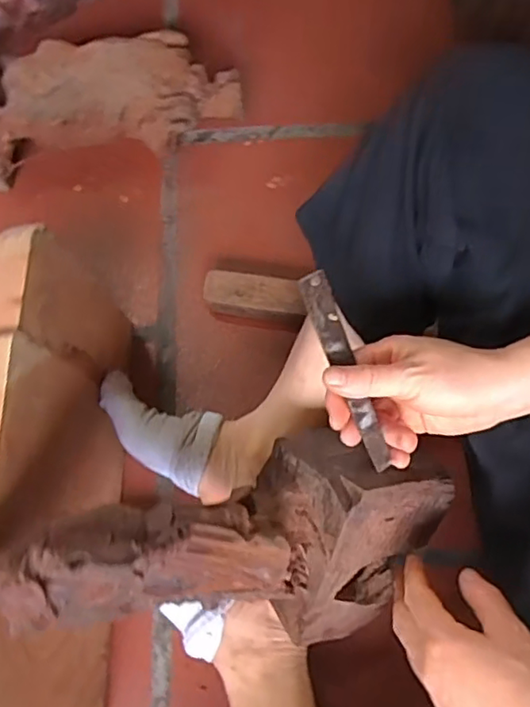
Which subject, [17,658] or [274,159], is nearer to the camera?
[17,658]

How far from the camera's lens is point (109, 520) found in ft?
1.287

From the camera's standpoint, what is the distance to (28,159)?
28.44 inches

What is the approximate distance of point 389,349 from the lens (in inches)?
16.04

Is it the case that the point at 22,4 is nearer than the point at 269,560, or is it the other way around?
the point at 269,560

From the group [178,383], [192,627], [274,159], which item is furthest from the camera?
[274,159]

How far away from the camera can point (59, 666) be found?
46.7 centimetres

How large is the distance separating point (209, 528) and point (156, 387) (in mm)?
280

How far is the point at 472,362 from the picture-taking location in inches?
14.87

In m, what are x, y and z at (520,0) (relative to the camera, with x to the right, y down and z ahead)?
(0.282, -0.386, 0.661)

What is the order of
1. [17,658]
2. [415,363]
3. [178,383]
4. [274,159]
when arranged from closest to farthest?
[415,363], [17,658], [178,383], [274,159]

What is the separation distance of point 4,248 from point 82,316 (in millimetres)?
95

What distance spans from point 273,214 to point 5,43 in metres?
0.449

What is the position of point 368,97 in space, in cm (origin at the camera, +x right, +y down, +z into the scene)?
(15.5, -37.9, 89.8)

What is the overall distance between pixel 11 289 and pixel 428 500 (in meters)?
0.353

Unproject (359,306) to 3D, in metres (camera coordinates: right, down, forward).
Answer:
(0.078, -0.037, 0.488)

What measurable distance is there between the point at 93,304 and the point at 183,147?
29.1cm

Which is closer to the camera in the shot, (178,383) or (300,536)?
(300,536)

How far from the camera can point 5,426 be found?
1.404ft

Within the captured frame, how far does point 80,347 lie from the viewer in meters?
0.544

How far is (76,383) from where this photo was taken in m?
0.533

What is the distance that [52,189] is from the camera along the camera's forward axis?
0.730 m

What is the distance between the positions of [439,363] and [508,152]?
16.3 cm
